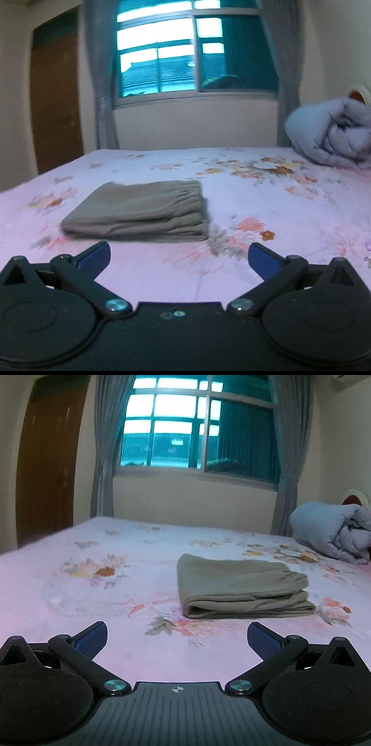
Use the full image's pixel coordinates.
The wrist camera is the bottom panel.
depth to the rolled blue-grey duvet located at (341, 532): 0.9 metres
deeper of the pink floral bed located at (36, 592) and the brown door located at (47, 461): The brown door
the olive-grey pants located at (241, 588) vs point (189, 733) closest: Point (189, 733)
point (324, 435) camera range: 1.6 metres
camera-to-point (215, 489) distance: 1.9 metres
